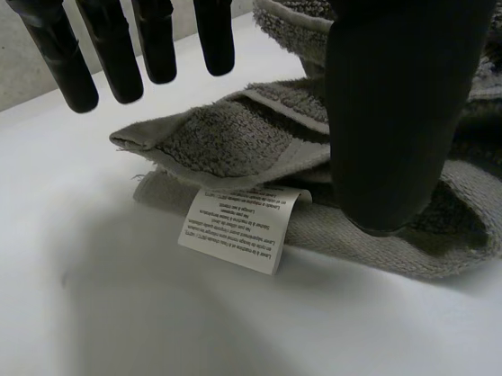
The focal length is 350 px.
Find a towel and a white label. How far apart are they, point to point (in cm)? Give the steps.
Towel: at (256, 123), depth ≈ 16.3 cm
White label: at (237, 227), depth ≈ 13.8 cm
Offset in the image plane ≈ 4.4 cm
Depth offset = 16.3 − 13.8 = 2.5 cm
Distance = √(offset in the image plane² + depth offset²) = √(4.4² + 2.5²) = 5.1 cm
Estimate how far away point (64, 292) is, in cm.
14.9
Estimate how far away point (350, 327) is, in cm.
10.3
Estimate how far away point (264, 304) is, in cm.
11.7
